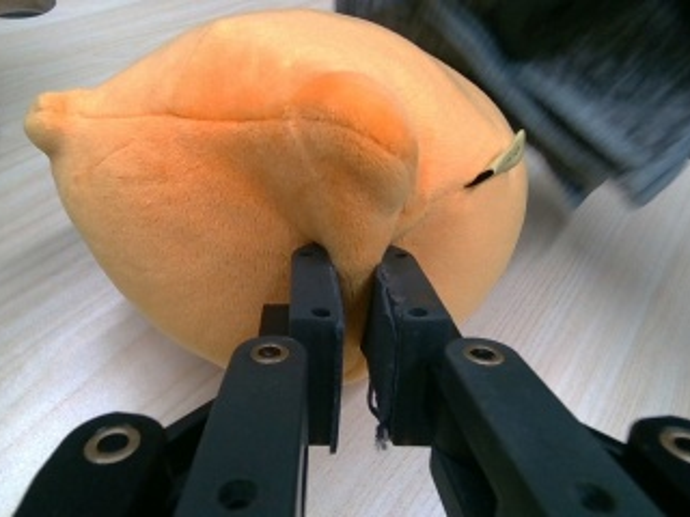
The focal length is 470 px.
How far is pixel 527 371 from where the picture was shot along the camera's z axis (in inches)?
2.76

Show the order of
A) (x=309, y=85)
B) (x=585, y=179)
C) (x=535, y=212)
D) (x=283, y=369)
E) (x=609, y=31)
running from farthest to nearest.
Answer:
1. (x=535, y=212)
2. (x=585, y=179)
3. (x=609, y=31)
4. (x=309, y=85)
5. (x=283, y=369)

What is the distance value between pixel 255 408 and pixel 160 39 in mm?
316

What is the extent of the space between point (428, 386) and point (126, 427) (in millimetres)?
48

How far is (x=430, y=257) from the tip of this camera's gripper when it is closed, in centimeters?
2.3

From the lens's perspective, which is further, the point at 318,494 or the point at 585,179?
the point at 585,179

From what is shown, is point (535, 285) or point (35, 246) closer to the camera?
point (35, 246)

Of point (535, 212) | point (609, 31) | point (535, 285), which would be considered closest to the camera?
point (609, 31)

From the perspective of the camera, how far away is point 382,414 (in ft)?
0.278

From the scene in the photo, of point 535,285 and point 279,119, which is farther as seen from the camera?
point 535,285

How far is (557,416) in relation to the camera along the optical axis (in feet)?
0.199

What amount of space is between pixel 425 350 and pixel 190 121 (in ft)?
0.224

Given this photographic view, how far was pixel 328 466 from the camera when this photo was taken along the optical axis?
0.509 ft

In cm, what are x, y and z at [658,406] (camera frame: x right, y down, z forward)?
(12.8, 6.1, 20.1)

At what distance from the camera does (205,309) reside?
0.110m

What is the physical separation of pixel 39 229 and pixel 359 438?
0.156 meters

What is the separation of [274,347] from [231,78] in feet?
0.196

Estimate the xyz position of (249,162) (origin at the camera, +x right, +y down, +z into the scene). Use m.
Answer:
(-0.020, -0.020, 0.096)

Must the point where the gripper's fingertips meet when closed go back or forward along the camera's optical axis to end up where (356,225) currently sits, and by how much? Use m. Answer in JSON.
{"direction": "back", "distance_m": 0.019}

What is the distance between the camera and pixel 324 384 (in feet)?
0.258

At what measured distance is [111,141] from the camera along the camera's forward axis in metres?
0.108

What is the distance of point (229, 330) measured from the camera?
0.111 metres

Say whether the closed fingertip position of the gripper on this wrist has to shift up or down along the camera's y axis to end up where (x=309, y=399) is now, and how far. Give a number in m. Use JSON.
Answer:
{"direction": "down", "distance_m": 0.017}

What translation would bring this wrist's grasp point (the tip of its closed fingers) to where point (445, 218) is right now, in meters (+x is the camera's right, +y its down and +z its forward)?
(0.023, -0.016, 0.003)

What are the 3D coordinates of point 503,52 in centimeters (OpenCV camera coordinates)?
(6.2, -8.2, 19.0)

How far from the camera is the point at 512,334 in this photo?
208 millimetres
